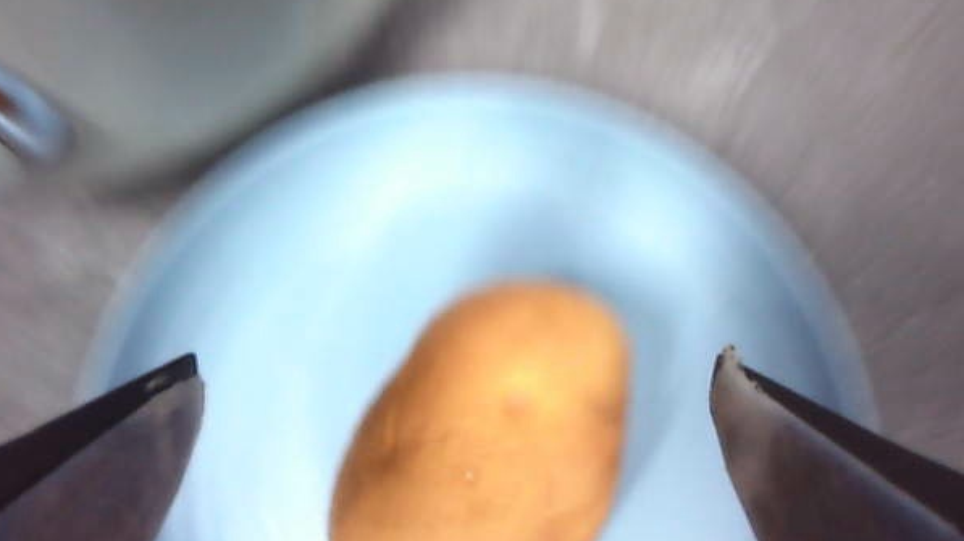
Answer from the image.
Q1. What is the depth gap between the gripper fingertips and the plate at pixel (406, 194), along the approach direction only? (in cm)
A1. 9.3 centimetres.

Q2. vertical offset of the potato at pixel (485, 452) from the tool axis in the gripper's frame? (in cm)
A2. Down by 2.2 centimetres.

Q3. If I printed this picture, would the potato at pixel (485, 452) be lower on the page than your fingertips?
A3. Yes.

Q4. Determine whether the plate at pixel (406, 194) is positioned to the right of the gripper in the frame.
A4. No.

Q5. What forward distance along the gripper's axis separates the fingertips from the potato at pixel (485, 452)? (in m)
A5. 0.006 metres.

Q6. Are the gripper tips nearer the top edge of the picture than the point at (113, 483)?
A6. Yes.

